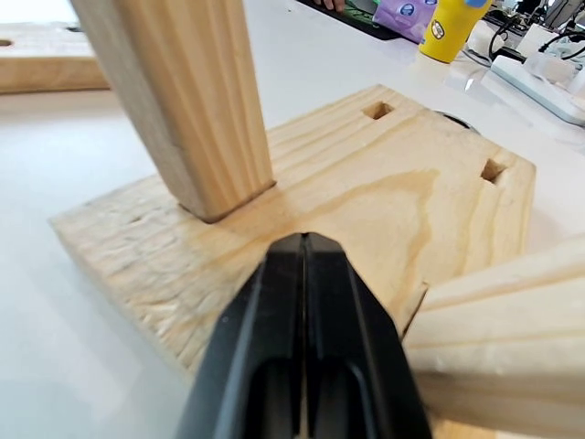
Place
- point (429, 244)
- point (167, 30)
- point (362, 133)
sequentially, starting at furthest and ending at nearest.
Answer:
point (362, 133)
point (429, 244)
point (167, 30)

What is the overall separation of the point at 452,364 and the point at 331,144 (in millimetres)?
122

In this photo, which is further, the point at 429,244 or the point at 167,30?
the point at 429,244

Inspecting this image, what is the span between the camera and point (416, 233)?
0.123m

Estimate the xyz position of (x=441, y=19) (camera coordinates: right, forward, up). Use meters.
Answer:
(0.242, 0.464, 0.358)

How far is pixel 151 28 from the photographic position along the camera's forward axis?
0.068 meters

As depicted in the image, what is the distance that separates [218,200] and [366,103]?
0.147 meters

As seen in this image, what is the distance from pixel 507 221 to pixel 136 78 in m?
0.165

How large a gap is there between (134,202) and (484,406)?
0.128m

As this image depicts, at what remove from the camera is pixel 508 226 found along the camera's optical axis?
136 millimetres

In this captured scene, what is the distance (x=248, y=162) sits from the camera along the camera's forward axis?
108 mm

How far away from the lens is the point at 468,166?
164mm

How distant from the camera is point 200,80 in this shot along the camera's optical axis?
0.083 m

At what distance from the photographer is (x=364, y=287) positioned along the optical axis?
0.222 ft

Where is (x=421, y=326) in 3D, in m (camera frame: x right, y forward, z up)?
(0.040, 0.088, -0.029)

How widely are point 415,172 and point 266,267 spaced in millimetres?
116

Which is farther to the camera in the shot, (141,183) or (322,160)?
(322,160)

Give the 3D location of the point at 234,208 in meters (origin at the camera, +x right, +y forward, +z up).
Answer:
(-0.025, 0.113, 0.010)

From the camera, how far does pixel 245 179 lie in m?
0.111

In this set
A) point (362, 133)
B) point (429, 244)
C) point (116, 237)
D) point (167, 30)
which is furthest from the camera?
point (362, 133)

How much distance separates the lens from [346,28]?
0.489m

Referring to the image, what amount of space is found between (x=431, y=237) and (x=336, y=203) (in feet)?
0.145

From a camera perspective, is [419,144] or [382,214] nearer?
[382,214]
